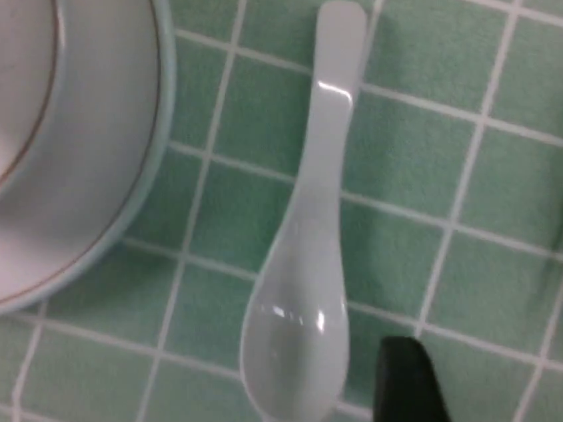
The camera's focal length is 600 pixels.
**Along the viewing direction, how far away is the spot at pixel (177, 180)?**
Along the camera's viewing axis, the spot at pixel (177, 180) is 230 millimeters out.

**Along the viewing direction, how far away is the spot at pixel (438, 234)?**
Along the camera's viewing axis, the spot at pixel (438, 234) is 228 millimeters out.

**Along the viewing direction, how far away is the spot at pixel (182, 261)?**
Along the camera's viewing axis, the spot at pixel (182, 261) is 233 millimeters out.

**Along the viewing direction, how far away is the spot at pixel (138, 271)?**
Along the camera's viewing axis, the spot at pixel (138, 271) is 234 millimeters out.

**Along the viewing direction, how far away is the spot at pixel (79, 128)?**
Along the camera's viewing axis, the spot at pixel (79, 128) is 217 millimeters out.

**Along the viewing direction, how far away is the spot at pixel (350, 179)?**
Along the camera's viewing axis, the spot at pixel (350, 179) is 227 millimeters out.

